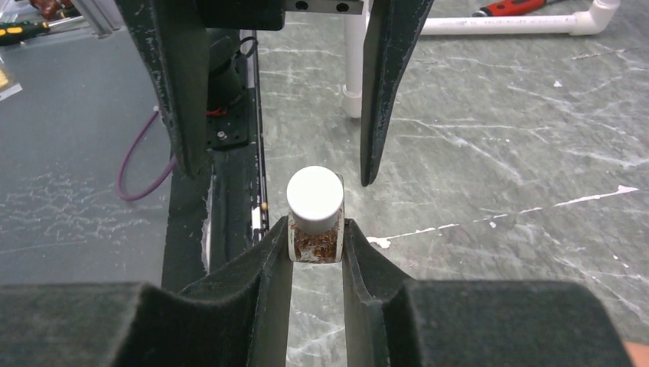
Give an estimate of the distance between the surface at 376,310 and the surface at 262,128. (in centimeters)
46.8cm or so.
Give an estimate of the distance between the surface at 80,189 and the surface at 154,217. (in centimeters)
13.3cm or so.
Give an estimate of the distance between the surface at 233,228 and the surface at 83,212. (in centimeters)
21.3cm or so.
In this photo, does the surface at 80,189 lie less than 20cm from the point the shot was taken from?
no
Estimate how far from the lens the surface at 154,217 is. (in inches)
Approximately 16.6in.
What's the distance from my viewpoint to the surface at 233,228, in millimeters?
405mm.
